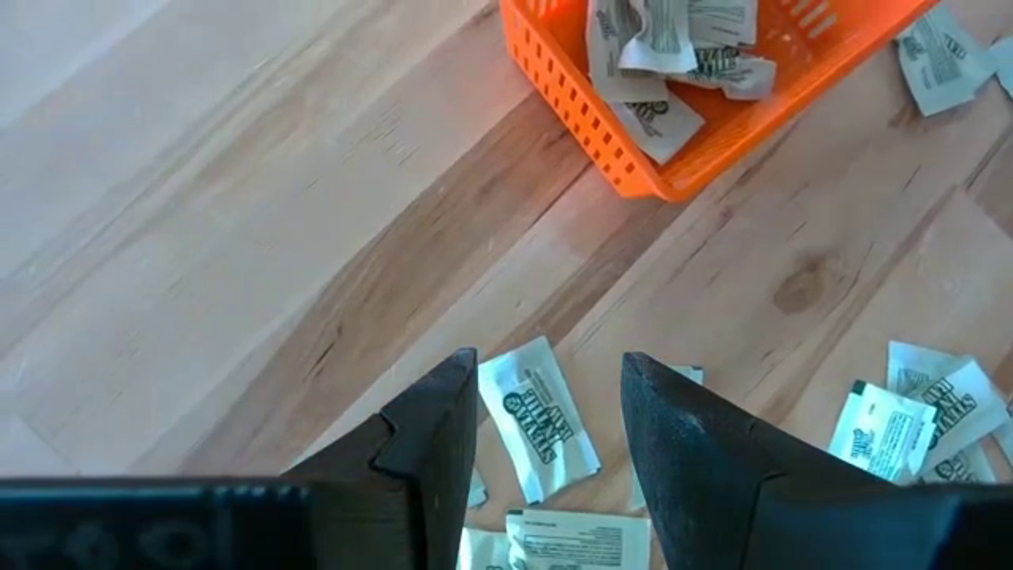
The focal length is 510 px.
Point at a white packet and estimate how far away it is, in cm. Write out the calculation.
Pixel: (523, 385)
Edges: (508, 354), (564, 485)
Size in pixels = √((564 − 508)² + (485 − 354)²) = 142 px
True size ≈ 6.0 cm
Distance = focal length × true size ÷ size in pixels = 510 × 6.0 ÷ 142 = 21.5 cm
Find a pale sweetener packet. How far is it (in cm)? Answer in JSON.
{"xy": [884, 429], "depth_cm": 22.9}
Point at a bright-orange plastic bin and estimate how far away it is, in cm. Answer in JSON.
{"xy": [817, 34], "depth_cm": 24.1}
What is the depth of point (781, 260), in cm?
24.1
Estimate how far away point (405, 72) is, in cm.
22.8
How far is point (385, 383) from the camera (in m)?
0.213
